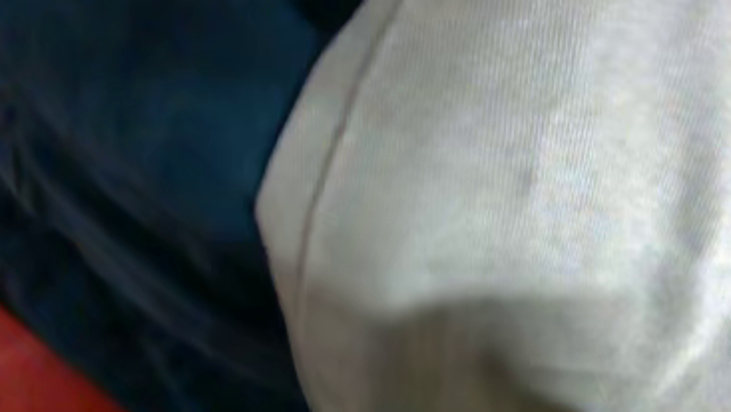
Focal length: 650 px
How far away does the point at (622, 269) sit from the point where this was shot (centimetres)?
8.7 centimetres.

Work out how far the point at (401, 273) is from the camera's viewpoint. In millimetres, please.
83 millimetres.

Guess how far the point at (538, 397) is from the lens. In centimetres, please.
8.4 centimetres.

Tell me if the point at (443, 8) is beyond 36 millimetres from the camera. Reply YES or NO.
YES.

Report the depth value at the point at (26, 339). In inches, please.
5.2 inches.

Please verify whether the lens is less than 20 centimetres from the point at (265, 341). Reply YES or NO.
YES.

